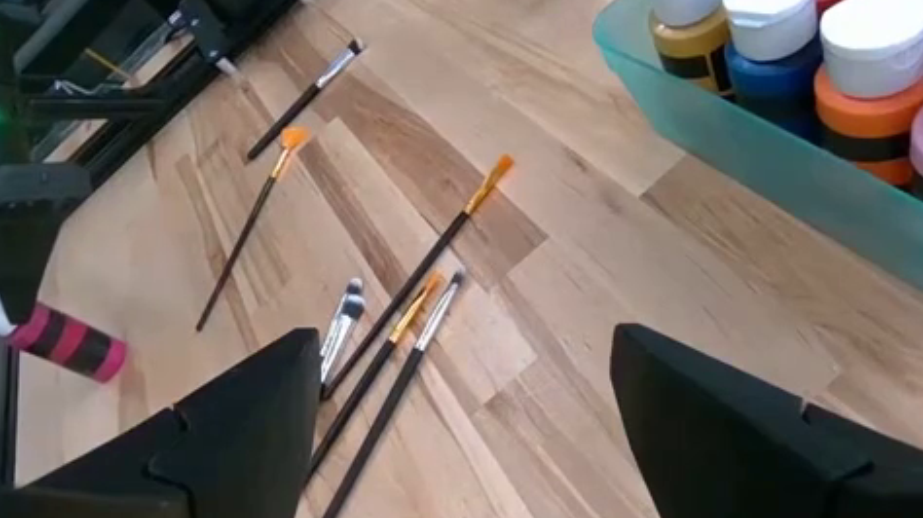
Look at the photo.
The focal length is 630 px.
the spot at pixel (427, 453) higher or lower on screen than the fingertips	lower
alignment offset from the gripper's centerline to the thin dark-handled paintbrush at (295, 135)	left 11.0 cm and down 4.5 cm
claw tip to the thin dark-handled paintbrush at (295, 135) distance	42.9 cm
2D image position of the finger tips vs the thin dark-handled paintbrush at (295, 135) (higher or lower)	lower
